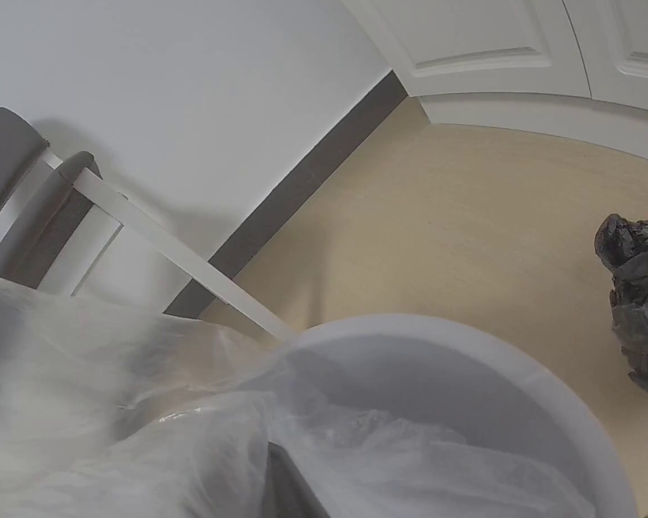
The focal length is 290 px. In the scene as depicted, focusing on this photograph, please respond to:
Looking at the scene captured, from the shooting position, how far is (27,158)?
38.3 cm

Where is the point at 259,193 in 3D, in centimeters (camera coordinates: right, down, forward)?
(-17.1, -18.3, 78.3)

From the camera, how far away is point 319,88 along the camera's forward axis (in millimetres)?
753

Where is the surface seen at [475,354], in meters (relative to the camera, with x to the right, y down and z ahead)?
(0.058, 0.033, 0.103)

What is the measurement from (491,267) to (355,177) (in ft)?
1.486

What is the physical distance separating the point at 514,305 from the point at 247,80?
28.55 inches

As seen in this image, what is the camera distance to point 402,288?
45.0cm

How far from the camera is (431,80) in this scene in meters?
0.550

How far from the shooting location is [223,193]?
2.414 ft

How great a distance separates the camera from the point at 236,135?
2.297 feet

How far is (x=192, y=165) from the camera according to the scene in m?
0.675

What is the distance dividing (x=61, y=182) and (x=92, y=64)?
1.771 feet

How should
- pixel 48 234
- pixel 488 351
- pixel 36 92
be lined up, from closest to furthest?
pixel 488 351
pixel 48 234
pixel 36 92

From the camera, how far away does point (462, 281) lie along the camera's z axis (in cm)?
39.6

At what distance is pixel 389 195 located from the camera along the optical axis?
2.045ft

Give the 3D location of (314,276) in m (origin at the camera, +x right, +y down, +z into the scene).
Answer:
(-0.018, 0.035, 0.600)

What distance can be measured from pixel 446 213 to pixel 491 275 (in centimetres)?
15.3

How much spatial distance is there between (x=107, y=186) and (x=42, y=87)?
563 mm

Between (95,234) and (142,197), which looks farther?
(142,197)

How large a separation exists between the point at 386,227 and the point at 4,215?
2.977 ft

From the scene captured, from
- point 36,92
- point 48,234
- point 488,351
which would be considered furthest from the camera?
point 36,92

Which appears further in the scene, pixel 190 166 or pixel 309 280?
pixel 190 166
